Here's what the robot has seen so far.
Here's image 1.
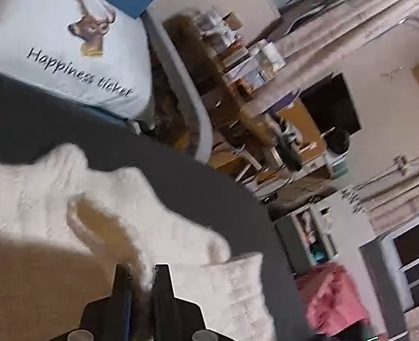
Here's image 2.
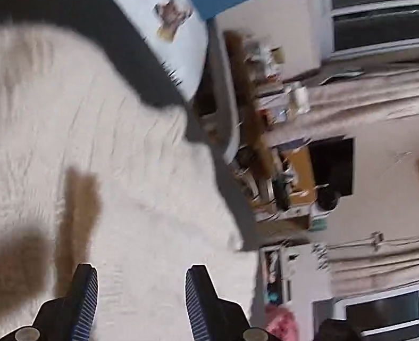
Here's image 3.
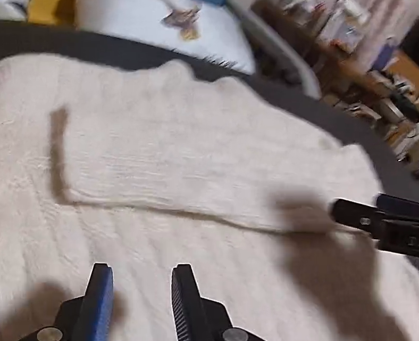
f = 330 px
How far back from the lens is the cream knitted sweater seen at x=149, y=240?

0.2 m

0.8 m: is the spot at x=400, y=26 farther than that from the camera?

Yes

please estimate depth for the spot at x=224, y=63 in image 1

1.3 m

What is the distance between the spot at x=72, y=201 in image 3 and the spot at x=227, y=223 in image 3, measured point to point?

0.1 m

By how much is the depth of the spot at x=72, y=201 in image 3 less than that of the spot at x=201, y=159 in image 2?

0.2 m

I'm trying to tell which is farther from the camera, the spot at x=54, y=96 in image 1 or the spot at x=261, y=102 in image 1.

The spot at x=261, y=102 in image 1

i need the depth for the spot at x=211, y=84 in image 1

1.3 m

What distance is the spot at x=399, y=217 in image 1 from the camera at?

2.6 m

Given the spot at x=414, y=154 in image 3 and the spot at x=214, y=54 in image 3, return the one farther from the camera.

The spot at x=414, y=154 in image 3

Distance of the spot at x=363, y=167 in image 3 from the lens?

0.4 m

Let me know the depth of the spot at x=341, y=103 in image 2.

1.7 m

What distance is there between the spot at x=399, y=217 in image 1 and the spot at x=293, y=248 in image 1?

1.1 m

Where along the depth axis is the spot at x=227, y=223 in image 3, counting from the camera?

0.2 m

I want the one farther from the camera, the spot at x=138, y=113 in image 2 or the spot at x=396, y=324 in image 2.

The spot at x=396, y=324 in image 2

